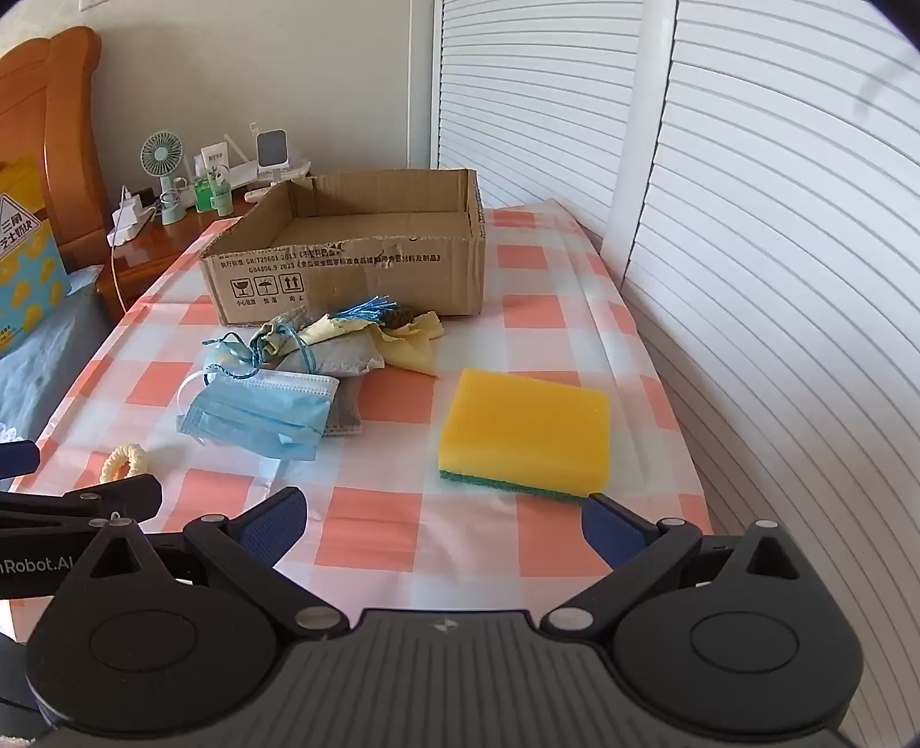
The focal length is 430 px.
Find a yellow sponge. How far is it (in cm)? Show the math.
Location: (512, 432)
Opposite edges: (446, 420), (608, 448)
Apparent size = √((608 - 446)² + (448 - 420)²) = 164 px
True size ≈ 9.7 cm
Distance from the camera = focal length · true size / apparent size = 430 · 9.7 / 164 = 25.4 cm
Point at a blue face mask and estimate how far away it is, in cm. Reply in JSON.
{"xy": [273, 413], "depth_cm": 24.8}
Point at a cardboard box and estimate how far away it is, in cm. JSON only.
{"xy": [401, 216], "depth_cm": 52.5}
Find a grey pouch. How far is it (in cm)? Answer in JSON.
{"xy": [343, 422], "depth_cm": 28.3}
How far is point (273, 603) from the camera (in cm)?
5.8
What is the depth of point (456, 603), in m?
0.200
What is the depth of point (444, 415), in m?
0.299
